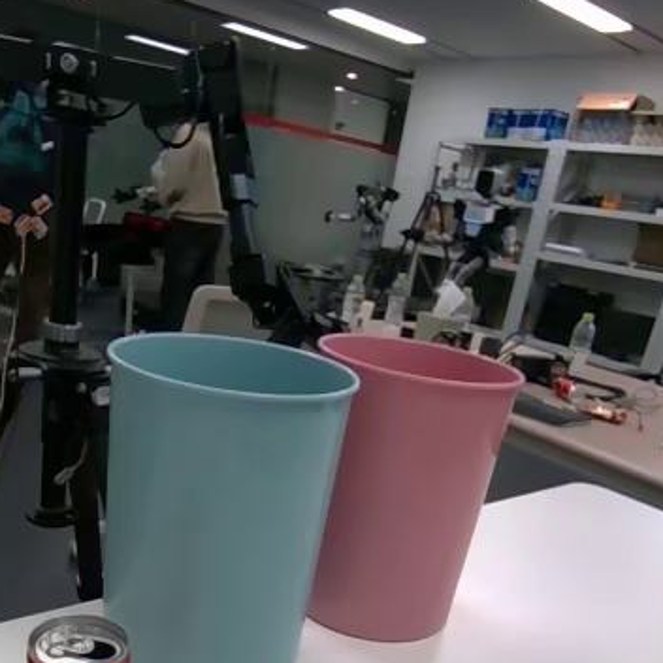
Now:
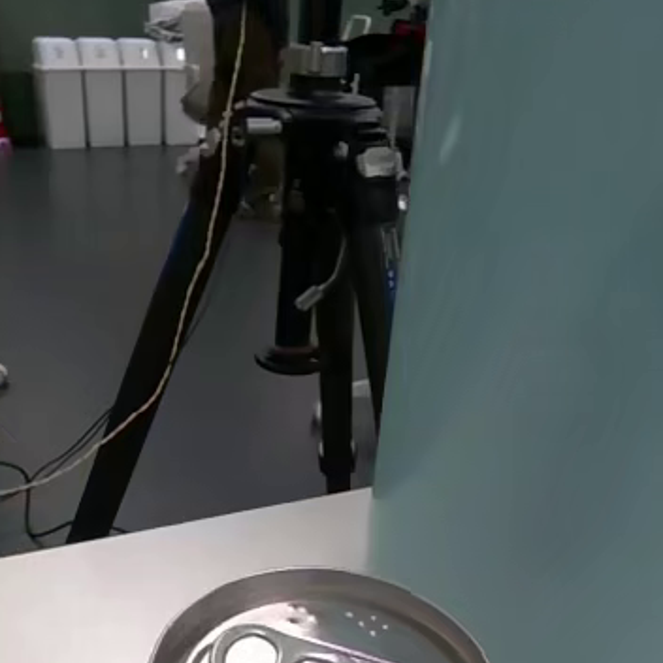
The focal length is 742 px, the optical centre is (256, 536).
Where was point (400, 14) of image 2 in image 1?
[130, 205]
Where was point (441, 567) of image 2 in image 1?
[133, 626]
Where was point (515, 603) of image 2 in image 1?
[162, 637]
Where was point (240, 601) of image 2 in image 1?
[52, 625]
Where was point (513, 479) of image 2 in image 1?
[153, 585]
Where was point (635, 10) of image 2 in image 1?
[163, 444]
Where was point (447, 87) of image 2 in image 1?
[115, 444]
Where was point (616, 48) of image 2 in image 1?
[160, 452]
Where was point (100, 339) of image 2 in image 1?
out of view
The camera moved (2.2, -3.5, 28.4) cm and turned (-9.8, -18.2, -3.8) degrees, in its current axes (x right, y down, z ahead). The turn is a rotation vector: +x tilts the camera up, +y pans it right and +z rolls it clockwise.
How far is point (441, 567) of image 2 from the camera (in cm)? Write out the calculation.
Match in image 1: (133, 626)
Lens distortion: small
Corrected for the turn = (133, 626) rotated by (9.8, 18.2, 3.8) degrees = (370, 497)
Disparity in x = 370 - 441 = -71 px
Pixels from centre = 370 - 256 = 114 px
Depth = (focal length * move right - pixels from centre * move ahead) / disparity = (742 * 2.2 - 114 * 28.4) / (-71) = (1632.4 - 3237.6) / (-71) = -1605.2 / (-71) = 22.6 cm
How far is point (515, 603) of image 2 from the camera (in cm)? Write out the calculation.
Match in image 1: (162, 637)
Lens distortion: small
Corrected for the turn = (162, 637) rotated by (9.8, 18.2, 3.8) degrees = (398, 510)
Disparity in x = 398 - 515 = -117 px
Pixels from centre = 398 - 256 = 142 px
Depth = (focal length * move right - pixels from centre * move ahead) / disparity = (742 * 2.2 - 142 * 28.4) / (-117) = (1632.4 - 4032.8) / (-117) = -2400.4 / (-117) = 20.5 cm
